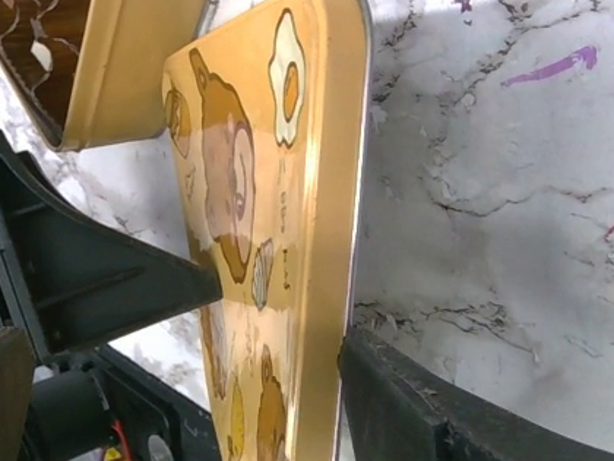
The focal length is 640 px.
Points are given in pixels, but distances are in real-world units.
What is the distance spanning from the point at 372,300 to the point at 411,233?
0.035m

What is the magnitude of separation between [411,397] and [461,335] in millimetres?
131

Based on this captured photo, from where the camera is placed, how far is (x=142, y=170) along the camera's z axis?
1.183 feet

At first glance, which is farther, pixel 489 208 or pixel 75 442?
pixel 75 442

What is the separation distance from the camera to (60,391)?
43.0cm

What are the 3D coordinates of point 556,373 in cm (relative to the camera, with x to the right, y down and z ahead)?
(7.5, 4.4, 20.6)

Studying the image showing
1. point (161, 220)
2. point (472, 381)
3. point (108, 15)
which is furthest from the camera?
point (161, 220)

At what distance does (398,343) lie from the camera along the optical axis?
0.817ft

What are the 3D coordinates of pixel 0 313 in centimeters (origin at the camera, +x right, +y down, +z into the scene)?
(-12.6, 3.4, 24.4)

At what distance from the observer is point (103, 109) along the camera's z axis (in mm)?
285

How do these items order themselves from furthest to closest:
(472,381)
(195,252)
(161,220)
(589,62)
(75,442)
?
(75,442) > (161,220) > (195,252) > (472,381) > (589,62)

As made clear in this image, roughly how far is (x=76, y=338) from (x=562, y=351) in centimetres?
18.1

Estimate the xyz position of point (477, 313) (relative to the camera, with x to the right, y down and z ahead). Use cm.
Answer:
(5.6, 2.8, 22.2)

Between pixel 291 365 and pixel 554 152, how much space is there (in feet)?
0.326

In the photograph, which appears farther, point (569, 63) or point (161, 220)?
point (161, 220)

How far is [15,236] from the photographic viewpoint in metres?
0.248

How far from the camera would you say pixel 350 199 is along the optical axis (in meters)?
0.135

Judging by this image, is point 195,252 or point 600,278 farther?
point 195,252

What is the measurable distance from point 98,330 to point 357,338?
158mm

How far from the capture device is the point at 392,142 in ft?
0.760

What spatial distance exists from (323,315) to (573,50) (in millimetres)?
103

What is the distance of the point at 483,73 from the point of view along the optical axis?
203 mm

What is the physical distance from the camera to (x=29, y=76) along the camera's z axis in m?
0.323
